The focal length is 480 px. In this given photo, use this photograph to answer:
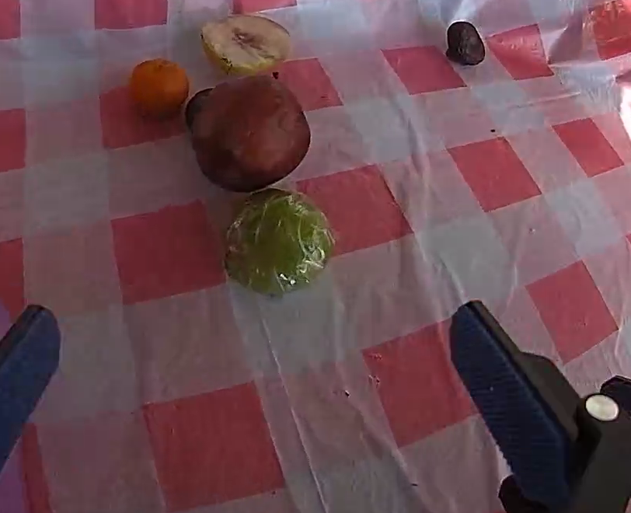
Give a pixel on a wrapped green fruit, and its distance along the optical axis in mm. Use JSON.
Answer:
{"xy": [278, 242], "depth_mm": 239}

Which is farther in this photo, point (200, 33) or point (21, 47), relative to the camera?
point (200, 33)

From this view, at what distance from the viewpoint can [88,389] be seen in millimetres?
216

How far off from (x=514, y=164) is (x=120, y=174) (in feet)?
0.905

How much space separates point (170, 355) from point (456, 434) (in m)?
0.152

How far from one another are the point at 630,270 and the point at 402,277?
184 mm

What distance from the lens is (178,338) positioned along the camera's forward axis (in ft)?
0.779

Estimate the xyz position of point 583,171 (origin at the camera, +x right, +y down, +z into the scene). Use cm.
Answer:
(21.8, -5.9, 33.8)

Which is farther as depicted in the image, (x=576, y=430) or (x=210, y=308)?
(x=210, y=308)

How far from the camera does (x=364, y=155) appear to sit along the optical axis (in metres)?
0.312

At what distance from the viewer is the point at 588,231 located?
0.309 metres

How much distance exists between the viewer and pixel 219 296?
0.826 feet

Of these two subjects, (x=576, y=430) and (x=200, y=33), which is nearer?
(x=576, y=430)

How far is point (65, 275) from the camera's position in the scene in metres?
0.242

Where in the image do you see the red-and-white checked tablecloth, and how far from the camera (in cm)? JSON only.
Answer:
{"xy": [492, 162], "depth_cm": 32.6}

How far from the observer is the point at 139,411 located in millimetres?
216

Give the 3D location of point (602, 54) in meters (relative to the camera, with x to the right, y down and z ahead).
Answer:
(0.272, -0.170, 0.356)

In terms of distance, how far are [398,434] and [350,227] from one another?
4.84 inches

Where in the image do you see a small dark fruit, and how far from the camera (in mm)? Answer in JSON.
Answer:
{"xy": [465, 43], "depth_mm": 357}

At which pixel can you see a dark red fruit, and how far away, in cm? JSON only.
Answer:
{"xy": [251, 133], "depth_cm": 23.5}

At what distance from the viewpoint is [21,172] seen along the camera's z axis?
0.878ft
